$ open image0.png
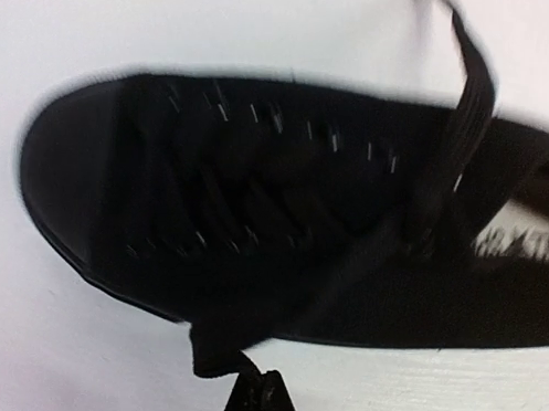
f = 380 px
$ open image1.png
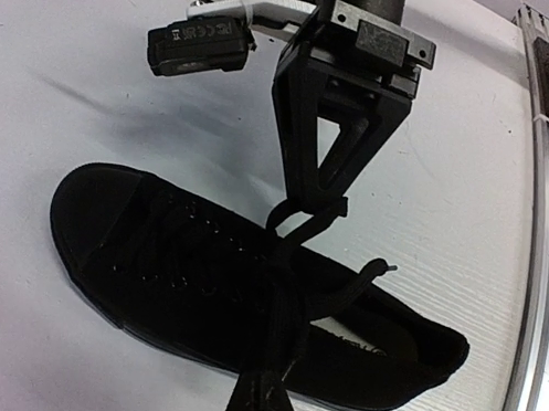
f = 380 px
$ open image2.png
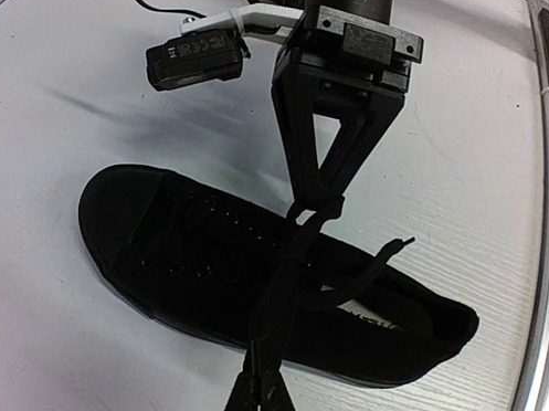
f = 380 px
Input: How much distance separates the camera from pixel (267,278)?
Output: Roughly 198 mm
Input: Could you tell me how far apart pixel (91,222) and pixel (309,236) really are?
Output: Roughly 134 mm
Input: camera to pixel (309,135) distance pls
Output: Roughly 200 mm
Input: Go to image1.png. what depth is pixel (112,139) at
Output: Roughly 271 mm
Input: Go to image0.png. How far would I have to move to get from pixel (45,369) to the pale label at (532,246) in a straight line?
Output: Roughly 220 mm
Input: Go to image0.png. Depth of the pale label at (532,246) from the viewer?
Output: Roughly 110 mm
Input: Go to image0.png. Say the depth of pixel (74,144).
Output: Roughly 116 mm
